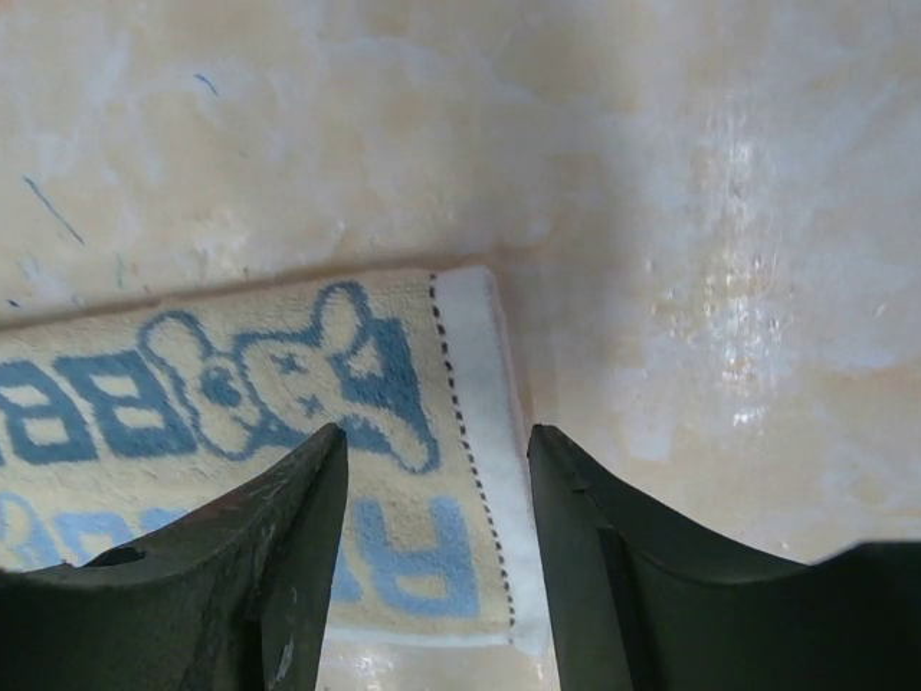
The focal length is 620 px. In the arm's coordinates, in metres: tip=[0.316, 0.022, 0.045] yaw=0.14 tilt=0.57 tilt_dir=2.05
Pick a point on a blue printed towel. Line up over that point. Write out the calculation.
Blue printed towel: at (43, 438)
Going straight down, the gripper lands at: (462, 393)
Offset right in the image ≈ -0.148 m
Offset up in the image ≈ -0.033 m
Image right, in the arm's axes = (cos(yaw), sin(yaw)) = (cos(0.14), sin(0.14)) = (0.990, 0.140)
Image up, in the arm's axes = (-sin(yaw), cos(yaw)) = (-0.140, 0.990)
Move = offset right × image right + offset up × image up = -0.148 × (0.990, 0.140) + (-0.033) × (-0.140, 0.990) = (-0.142, -0.053) m
Target = tip + move = (0.316, 0.022) + (-0.142, -0.053) = (0.174, -0.031) m
Distance to move = √((-0.142)² + (-0.053)²) = 0.152 m
Lined up before the move (within 0.02 m)? 0.152 ≥ 0.02, so no
